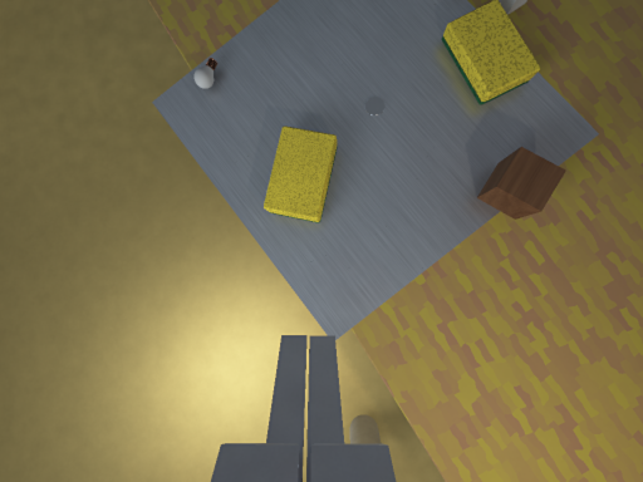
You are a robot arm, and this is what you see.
1. Depth of the bulb at pixel (206, 74) from the viewer?
Around 39.0 centimeters.
2. What is the depth value of the block at pixel (521, 183)?
Roughly 31.7 centimeters from the viewpoint.
3. Is pixel (6, 411) farther from the camera than the sponge at pixel (300, 173), or is it the other way around?
Pixel (6, 411).
4. Camera-wise, pixel (6, 178) or pixel (244, 70), which is closer?
The closer one is pixel (244, 70).
5. Let me know whether pixel (86, 279) is farther from the camera than 270 centimeters.
no
6. What's the as-the-crow-flies distance from the bulb at pixel (206, 74) to the sponge at pixel (300, 173)?
Roughly 18.2 centimeters.
